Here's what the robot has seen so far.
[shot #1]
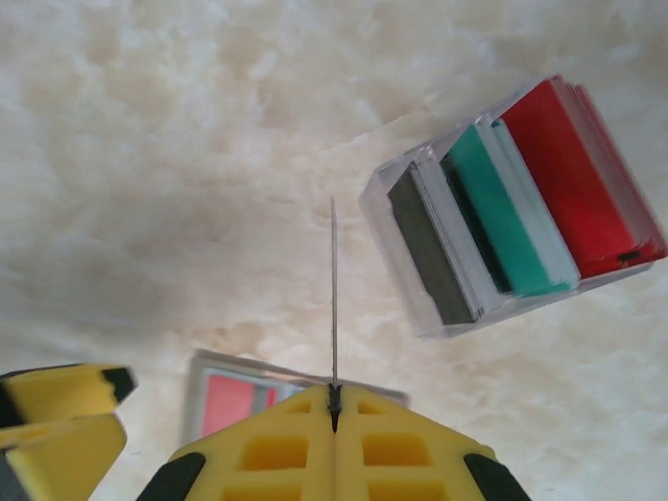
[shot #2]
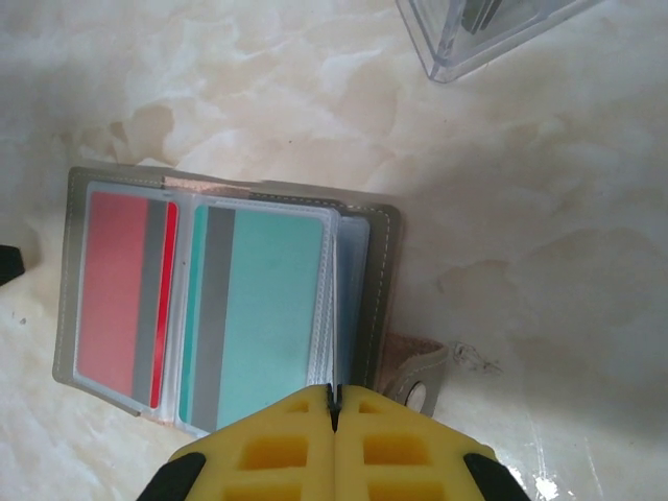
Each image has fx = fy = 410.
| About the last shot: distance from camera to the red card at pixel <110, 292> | 7.1 inches |
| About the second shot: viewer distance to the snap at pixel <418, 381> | 4.8 inches |
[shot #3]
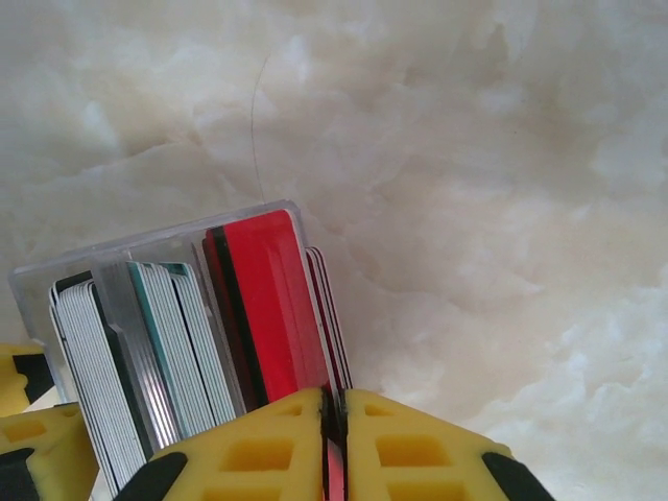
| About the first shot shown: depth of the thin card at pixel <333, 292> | 11.1 inches |
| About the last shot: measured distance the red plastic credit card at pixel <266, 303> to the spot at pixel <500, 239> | 4.0 inches |
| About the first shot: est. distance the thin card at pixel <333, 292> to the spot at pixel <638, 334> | 7.3 inches |
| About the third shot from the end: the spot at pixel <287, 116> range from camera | 11.8 inches |
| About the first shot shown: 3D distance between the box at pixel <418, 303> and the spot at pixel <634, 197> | 5.2 inches |
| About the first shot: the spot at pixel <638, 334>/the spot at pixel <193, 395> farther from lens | the spot at pixel <193, 395> |
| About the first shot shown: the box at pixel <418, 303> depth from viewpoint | 10.6 inches |
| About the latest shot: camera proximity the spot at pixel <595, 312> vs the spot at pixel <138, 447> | the spot at pixel <138, 447> |
